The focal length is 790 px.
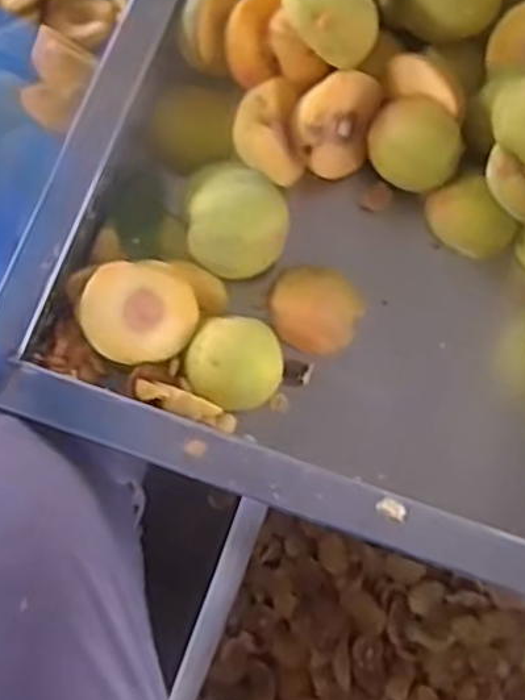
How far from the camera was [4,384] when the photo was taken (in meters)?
0.422

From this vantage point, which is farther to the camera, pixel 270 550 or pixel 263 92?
pixel 270 550

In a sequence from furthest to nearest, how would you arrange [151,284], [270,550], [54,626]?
[270,550]
[151,284]
[54,626]

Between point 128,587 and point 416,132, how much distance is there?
30.8cm

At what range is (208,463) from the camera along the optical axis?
46.5 cm

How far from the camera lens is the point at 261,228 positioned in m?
0.467

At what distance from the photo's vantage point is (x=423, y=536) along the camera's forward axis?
47.6 cm

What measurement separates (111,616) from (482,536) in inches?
8.32

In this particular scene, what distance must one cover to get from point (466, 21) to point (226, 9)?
15.2 cm

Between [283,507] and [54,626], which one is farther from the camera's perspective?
[283,507]

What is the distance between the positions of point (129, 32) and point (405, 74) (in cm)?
17.3

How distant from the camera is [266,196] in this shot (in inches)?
18.26

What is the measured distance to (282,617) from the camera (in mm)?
795

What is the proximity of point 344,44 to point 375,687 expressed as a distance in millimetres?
585

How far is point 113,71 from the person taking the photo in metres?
0.459

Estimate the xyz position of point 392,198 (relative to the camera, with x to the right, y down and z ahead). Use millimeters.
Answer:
(85, -100, 503)

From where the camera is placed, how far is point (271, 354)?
18.52 inches

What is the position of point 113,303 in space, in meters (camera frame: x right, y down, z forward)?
(-0.084, -0.028, 0.444)

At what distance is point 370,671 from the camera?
0.771 m

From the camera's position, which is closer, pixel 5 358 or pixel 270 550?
pixel 5 358

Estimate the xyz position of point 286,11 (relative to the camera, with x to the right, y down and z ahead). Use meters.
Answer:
(0.014, -0.205, 0.454)

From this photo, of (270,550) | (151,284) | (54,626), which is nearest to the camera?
(54,626)

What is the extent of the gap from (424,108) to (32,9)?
0.434 meters
